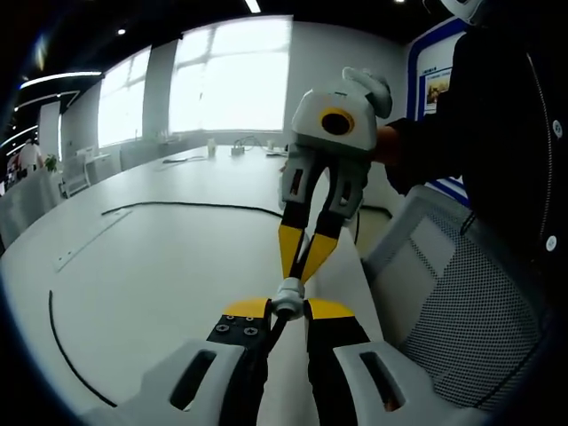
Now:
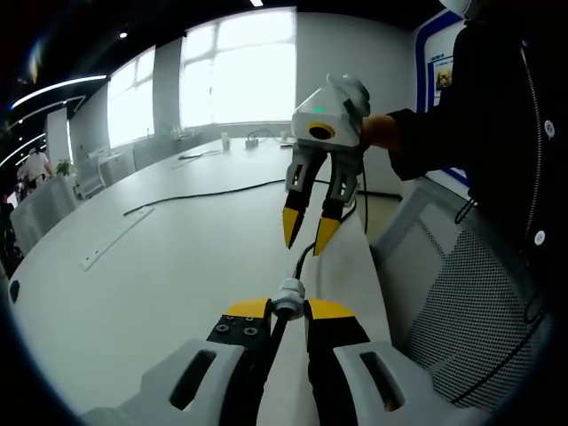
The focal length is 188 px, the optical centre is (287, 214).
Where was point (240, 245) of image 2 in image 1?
[221, 255]
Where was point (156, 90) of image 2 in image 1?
[148, 92]
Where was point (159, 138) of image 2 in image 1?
[146, 141]
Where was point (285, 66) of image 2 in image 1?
[277, 75]
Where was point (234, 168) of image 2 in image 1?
[219, 174]
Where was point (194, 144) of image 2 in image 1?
[180, 149]
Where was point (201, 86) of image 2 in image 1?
[192, 91]
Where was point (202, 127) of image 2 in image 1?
[190, 133]
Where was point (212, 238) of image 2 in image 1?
[191, 245]
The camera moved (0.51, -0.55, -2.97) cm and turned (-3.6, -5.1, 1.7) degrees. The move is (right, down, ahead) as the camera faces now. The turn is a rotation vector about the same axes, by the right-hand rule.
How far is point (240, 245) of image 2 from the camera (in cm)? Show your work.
In image 1: (221, 255)
Lens distortion: small
Corrected for the turn = (221, 255) rotated by (3.6, 5.1, -1.7) degrees = (241, 243)
Disparity in y = 243 − 245 = -2 px, too small to triangulate
Depth by eye ≈ 34.0 cm
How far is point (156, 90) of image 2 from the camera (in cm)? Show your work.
In image 1: (148, 92)
Lens distortion: too large to triangulate
Depth by eye ≈ 206.4 cm
